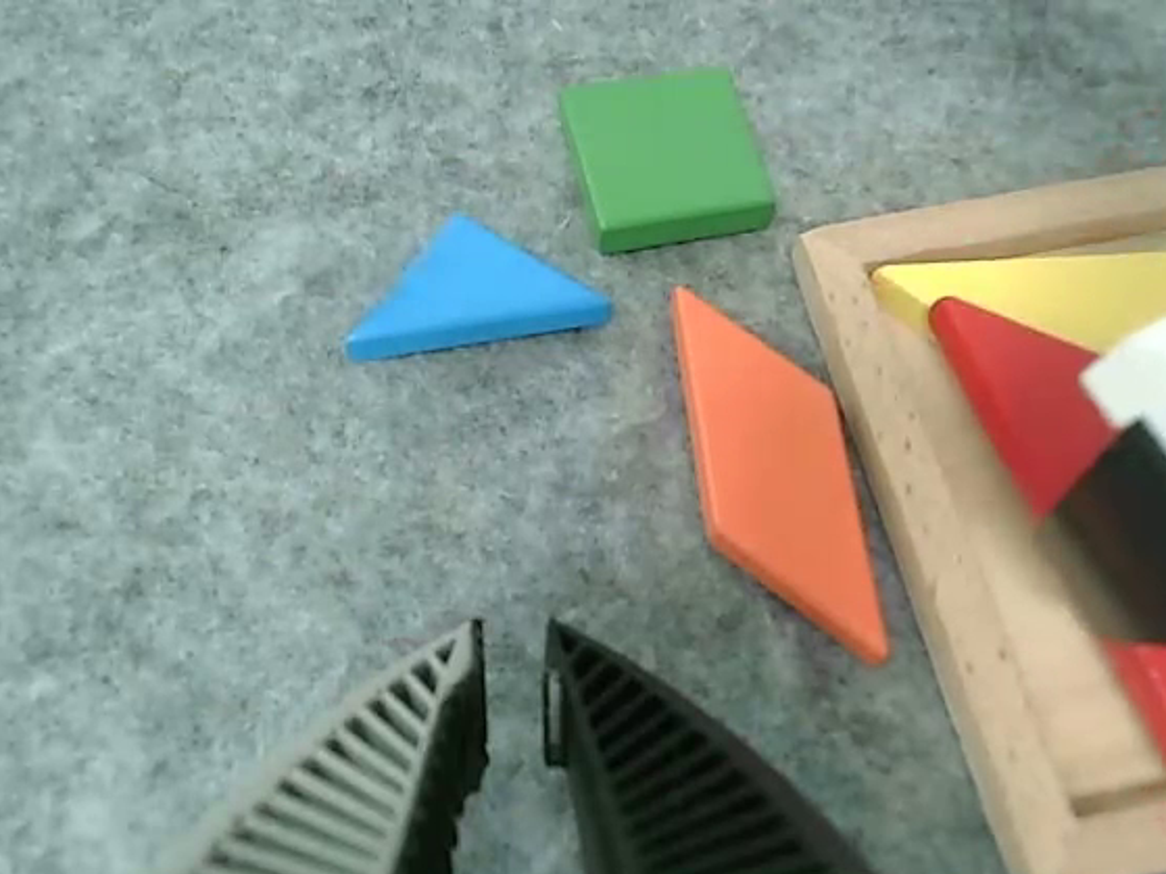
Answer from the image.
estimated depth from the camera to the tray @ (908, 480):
15.4 cm
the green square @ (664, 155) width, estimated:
3.4 cm
